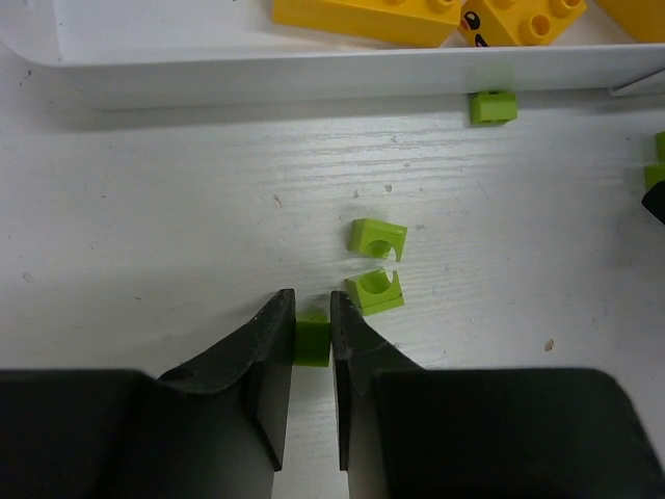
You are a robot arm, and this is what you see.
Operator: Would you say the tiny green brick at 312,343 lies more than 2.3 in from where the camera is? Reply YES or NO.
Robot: YES
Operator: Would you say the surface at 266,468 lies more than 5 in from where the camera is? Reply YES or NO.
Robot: NO
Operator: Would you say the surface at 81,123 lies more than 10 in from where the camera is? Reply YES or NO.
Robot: NO
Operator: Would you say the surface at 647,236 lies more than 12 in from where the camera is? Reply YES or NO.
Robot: NO
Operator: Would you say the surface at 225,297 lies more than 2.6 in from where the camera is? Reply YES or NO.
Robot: YES
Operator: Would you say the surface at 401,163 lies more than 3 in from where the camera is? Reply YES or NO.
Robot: YES
